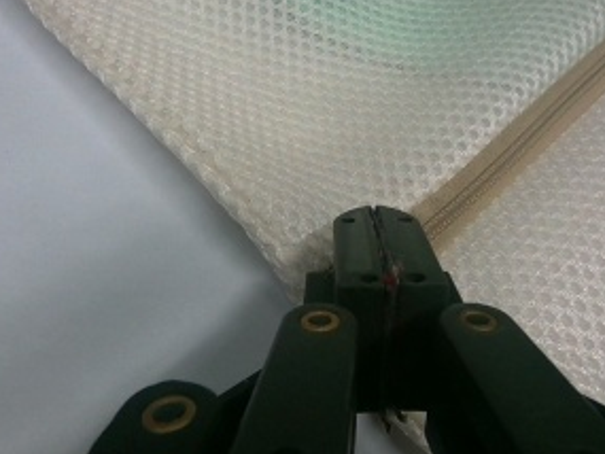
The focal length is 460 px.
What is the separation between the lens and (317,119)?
12.3 cm

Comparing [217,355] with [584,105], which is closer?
[217,355]

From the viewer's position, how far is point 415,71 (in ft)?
0.449

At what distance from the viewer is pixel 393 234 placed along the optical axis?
0.088m

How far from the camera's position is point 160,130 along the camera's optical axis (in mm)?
123

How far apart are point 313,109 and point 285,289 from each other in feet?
0.171

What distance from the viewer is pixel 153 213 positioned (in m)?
0.117

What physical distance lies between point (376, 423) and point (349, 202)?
4.7 centimetres

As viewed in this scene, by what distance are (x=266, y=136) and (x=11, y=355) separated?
7.3 centimetres

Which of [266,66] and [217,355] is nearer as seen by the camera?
[217,355]

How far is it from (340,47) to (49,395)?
0.115 metres

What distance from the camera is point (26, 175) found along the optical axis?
4.60 inches

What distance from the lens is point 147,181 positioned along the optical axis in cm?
12.0

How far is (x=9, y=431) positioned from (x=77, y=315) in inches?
0.98

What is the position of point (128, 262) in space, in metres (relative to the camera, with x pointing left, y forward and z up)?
(0.041, 0.110, -0.008)

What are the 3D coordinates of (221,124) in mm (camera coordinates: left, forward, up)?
(19, 114, 25)

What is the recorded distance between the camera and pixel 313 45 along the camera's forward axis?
0.135 meters

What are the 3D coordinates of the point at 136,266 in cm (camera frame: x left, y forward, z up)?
(3.9, 11.0, -0.9)

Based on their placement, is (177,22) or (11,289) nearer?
(11,289)

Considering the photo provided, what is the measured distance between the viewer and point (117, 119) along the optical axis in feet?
0.418
